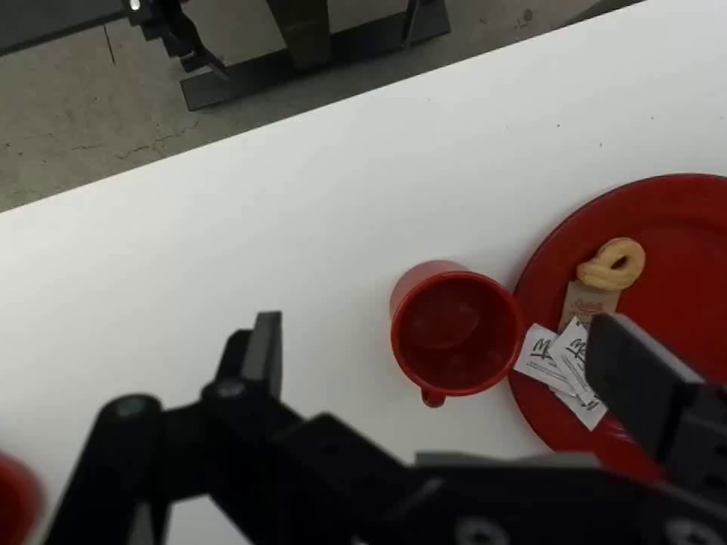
Question: pixel column 460, row 149 or pixel column 314, row 90 nearer to camera
Answer: pixel column 460, row 149

Question: Tell me the distance between the camera and pixel column 169, row 270.
Answer: 46.6 centimeters

Question: Where along the depth axis is pixel column 713, row 139, counting from the camera?
Answer: 45.5 centimeters

Question: Need depth of pixel column 375, row 93 from the camera.
Answer: 44.2 centimeters

Question: What is the distance between the camera and pixel column 571, row 254?
Answer: 44.8 centimeters

Question: What distance separates pixel column 170, row 400 from the camera?
Answer: 48.9 centimeters

